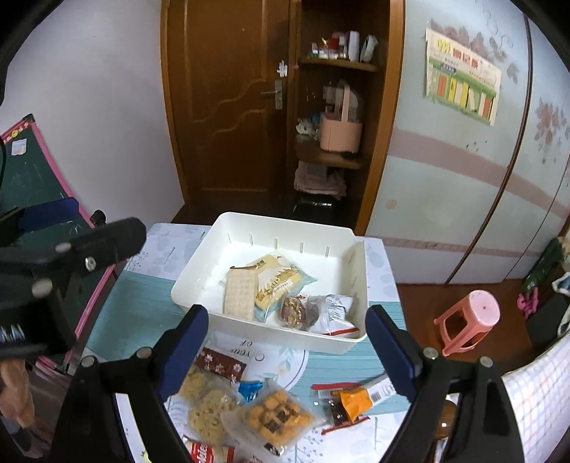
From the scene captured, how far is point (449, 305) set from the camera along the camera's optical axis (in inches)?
43.25

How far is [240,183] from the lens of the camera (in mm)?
1636

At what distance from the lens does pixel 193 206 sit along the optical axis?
1786 millimetres

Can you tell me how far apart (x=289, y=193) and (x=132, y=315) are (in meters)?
1.36

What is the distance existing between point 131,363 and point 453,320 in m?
1.52

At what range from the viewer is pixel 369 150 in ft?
2.57

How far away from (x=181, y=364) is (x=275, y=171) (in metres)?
1.56

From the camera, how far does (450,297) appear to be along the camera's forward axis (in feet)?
3.77

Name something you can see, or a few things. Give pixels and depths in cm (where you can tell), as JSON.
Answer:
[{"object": "yellow-and-blue pack", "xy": [282, 282], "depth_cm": 40.4}, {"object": "orange cube pack", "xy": [277, 418], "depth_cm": 20.6}, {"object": "nut pack", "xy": [294, 310], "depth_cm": 36.8}, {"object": "silver-white pack", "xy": [335, 310], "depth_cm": 34.1}, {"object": "white plastic bin", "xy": [199, 301]}, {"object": "table", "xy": [141, 308], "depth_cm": 38.0}]

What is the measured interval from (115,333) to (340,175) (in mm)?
1266

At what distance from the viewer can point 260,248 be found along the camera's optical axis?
1.718ft

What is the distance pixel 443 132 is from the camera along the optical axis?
2.127ft

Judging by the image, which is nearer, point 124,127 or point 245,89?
point 124,127

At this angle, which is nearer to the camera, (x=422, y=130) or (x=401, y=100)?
(x=401, y=100)

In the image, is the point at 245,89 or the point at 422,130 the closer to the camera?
the point at 422,130

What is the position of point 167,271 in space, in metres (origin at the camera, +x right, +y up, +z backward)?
(-0.277, -0.091, -0.463)

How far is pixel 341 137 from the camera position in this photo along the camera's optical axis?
0.89 meters

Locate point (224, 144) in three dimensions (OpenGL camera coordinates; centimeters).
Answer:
(-42.7, 61.5, -144.2)
